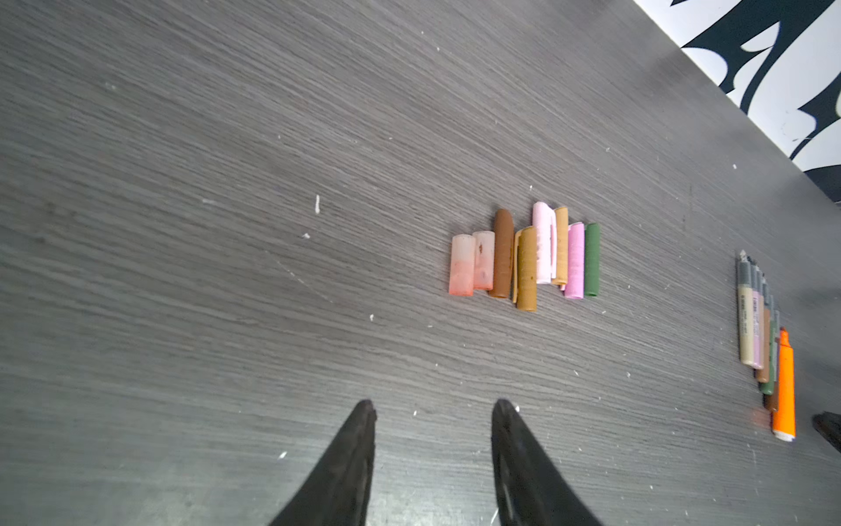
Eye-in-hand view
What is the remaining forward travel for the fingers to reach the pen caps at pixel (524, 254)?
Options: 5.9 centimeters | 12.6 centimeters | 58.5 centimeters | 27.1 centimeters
12.6 centimeters
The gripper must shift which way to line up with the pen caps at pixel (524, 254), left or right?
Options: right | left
right
